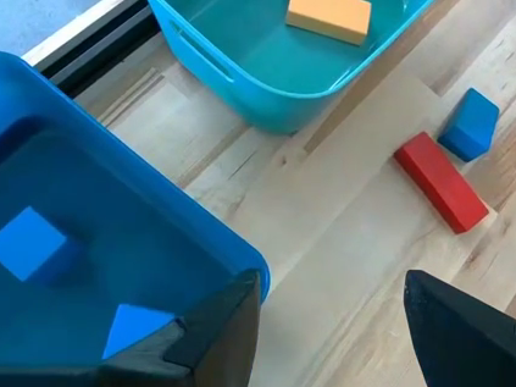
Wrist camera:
Input: In a Cartesian frame with y pointing up over the image, would subtracting the y of the orange block @ (329, 16) from the y of the blue cube @ (472, 123) give a positive or negative number?
Output: negative
Input: Measuring horizontal pixel position from the image's left edge, is the blue cube @ (472, 123) nearer to that edge than the orange block @ (329, 16)?
Output: no
Input: Suppose the orange block @ (329, 16) stays put and the red bar gets nudged away from it. Seen from the camera, does the red bar slide left or right?
Output: right
Input: In the camera image, does the red bar fail to be on the gripper's left?
Output: yes
Input: From the point of view of a person staring straight into this camera, is the blue cube @ (472, 123) toward their right or left?
Output: left
